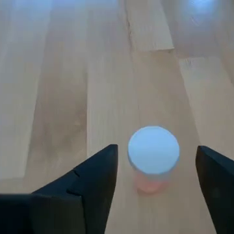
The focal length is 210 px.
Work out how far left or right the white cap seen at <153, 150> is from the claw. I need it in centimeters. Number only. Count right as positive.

-0.3

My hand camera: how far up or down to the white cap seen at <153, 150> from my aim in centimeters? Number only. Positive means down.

-0.5

